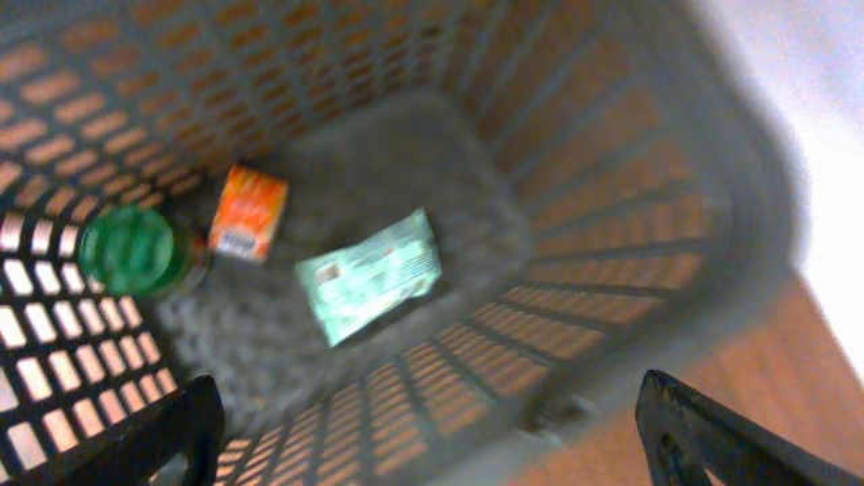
Q: Compared with the green round lid, which side edge of the frame is the pale green packet seen at (361, 278) closer to, left or right?
Options: right | left
A: right
Q: Interpolating halfway from the green round lid toward the pale green packet seen at (361, 278), is the new point to the left or right of where you started?
Options: left | right
A: right
